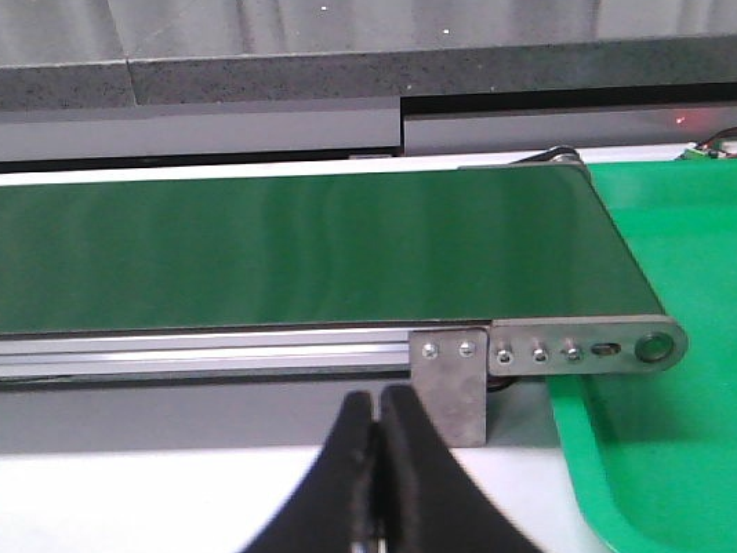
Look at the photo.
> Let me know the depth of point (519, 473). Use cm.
30.7 cm
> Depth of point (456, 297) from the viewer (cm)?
30.1 cm
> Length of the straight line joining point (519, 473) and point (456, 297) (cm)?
8.4 cm
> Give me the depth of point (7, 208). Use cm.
39.6 cm
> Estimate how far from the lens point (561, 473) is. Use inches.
12.0 in
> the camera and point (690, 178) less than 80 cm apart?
yep
